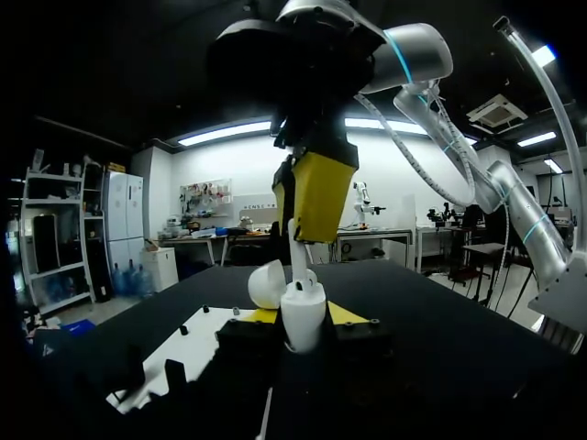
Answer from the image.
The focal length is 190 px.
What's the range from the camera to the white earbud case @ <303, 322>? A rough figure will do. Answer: 10 centimeters from the camera.
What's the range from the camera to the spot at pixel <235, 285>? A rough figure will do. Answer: 47 centimeters from the camera.
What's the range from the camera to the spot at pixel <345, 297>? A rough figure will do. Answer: 37 centimeters from the camera.
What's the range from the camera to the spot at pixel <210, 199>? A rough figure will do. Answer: 313 centimeters from the camera.
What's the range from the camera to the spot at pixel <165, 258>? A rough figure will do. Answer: 215 centimeters from the camera.
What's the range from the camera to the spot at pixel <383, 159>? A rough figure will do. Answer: 304 centimeters from the camera.
